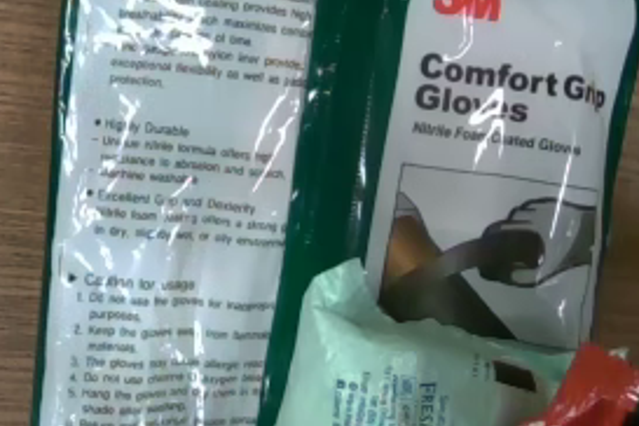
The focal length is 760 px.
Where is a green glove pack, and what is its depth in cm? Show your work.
Position in the image: (186, 174)
Edge pixels: (55, 162), (606, 209)
Size in the image = sqrt((606 - 55)**2 + (209 - 162)**2) = 553 px
Physical size ~ 12.8 cm
Depth = focal length * physical size / size in the image = 760 * 12.8 / 553 = 17.6 cm
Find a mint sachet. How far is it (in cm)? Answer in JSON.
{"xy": [359, 408], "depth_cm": 14.2}
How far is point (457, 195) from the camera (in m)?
0.175
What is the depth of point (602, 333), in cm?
19.7
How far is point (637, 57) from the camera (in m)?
0.190
